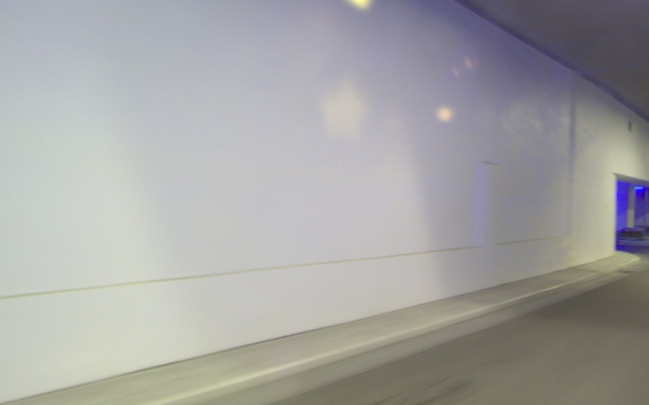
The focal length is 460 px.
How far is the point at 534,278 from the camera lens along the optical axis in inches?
359

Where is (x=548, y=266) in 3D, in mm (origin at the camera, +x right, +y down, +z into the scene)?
(4623, 1256, 9904)

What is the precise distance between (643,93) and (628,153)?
78.2 inches

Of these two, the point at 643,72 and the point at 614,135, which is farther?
the point at 614,135

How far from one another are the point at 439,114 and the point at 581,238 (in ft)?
22.3

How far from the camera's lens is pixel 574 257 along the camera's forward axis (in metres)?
11.2

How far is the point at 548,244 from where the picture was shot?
991 cm

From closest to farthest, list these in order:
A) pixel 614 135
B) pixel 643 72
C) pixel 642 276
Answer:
pixel 642 276
pixel 643 72
pixel 614 135

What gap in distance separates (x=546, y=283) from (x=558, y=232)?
6.57ft

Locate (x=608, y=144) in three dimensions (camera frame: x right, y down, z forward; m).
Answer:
(7.58, -1.47, 12.98)

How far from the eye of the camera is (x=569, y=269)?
1028 cm

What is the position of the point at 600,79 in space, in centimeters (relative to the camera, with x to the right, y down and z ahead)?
(680, -290, 1198)

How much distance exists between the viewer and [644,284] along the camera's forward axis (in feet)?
31.0

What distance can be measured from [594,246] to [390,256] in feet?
28.3

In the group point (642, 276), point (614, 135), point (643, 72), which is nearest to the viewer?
point (642, 276)

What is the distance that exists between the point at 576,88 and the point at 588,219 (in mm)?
3126

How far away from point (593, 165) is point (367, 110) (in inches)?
347

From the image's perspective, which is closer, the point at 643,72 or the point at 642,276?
the point at 642,276

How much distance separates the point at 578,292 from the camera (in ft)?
27.2

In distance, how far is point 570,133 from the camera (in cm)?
1076

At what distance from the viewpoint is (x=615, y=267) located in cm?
1136

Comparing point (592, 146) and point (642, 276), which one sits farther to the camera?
point (592, 146)

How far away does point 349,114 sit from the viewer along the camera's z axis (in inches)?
217
